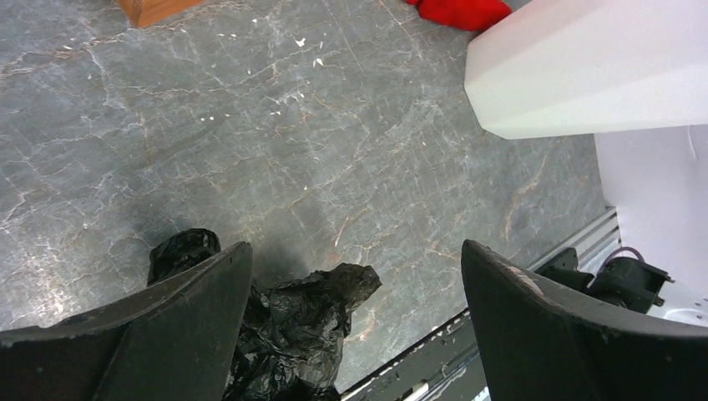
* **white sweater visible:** no
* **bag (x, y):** (292, 326)
